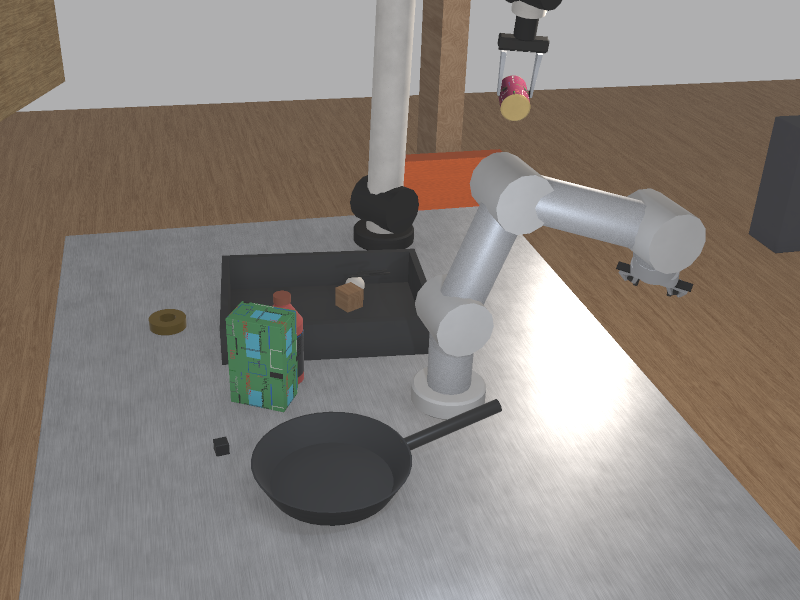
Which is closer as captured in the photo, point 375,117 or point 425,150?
point 375,117

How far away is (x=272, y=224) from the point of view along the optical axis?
2248 mm

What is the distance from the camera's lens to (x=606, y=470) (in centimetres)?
146.6

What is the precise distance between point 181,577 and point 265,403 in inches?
15.46

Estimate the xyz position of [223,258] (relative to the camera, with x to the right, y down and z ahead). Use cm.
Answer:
(-35.9, -8.4, 191.0)

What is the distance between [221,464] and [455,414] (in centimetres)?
39.0

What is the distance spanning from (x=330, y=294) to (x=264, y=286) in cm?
14.0

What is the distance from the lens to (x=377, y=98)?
2006mm

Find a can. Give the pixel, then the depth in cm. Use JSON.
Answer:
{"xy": [514, 98], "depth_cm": 230.2}

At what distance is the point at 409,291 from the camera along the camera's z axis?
6.442ft

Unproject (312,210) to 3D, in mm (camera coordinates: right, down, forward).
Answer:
(-421, -431, 4514)

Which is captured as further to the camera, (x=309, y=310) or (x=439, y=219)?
(x=439, y=219)

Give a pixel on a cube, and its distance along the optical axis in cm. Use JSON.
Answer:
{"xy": [349, 297], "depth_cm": 186.2}

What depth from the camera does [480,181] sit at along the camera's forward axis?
57.68 inches

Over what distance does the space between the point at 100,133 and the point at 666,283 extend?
4491 mm

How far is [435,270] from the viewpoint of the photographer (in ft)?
6.760

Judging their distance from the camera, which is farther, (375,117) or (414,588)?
(375,117)

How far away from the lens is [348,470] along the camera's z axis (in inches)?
56.68

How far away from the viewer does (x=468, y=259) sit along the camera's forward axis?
4.849ft
